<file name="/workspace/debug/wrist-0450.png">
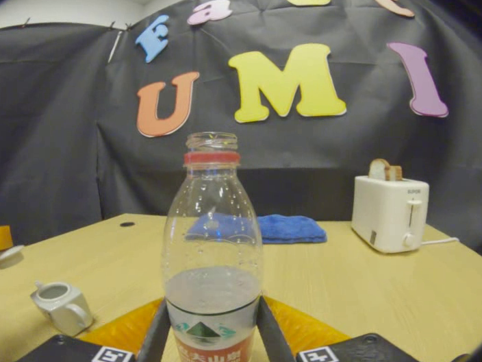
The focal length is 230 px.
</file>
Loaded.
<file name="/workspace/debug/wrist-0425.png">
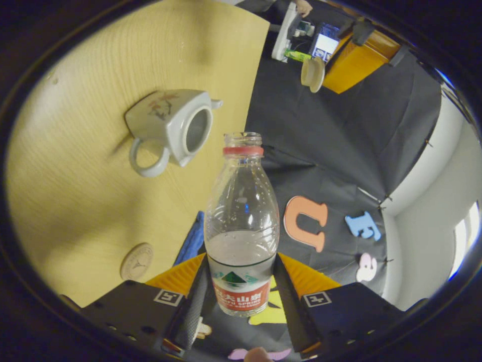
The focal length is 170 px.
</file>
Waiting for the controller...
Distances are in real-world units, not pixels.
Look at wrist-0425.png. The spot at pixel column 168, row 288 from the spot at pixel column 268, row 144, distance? 1131 mm
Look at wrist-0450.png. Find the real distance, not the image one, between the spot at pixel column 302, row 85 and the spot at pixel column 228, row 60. 315 mm
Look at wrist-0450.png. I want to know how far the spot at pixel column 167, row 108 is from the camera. 837 mm
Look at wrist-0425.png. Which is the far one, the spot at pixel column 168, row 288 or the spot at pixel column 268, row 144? the spot at pixel column 268, row 144
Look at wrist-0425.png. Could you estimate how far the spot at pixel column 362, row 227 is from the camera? 888 mm
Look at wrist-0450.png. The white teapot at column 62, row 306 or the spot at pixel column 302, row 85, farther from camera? the spot at pixel column 302, row 85
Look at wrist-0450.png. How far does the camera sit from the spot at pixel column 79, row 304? 159 mm
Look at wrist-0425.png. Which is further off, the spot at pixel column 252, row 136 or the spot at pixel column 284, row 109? the spot at pixel column 284, row 109
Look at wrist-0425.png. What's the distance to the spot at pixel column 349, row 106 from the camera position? 859 mm
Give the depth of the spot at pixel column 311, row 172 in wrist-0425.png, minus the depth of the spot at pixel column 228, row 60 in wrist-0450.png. 331 mm
